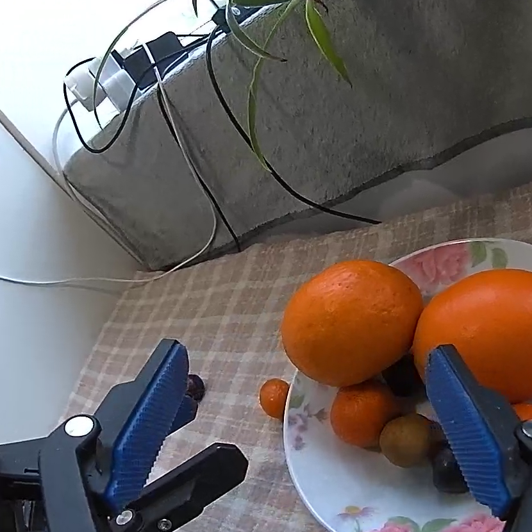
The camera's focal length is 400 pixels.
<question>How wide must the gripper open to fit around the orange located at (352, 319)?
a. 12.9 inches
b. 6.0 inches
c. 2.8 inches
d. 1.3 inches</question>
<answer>c</answer>
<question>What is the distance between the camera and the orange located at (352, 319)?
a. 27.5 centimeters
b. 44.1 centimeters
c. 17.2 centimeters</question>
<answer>c</answer>
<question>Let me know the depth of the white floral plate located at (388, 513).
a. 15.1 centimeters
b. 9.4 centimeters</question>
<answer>a</answer>
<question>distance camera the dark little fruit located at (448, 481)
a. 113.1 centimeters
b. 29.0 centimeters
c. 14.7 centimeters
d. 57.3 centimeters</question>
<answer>c</answer>
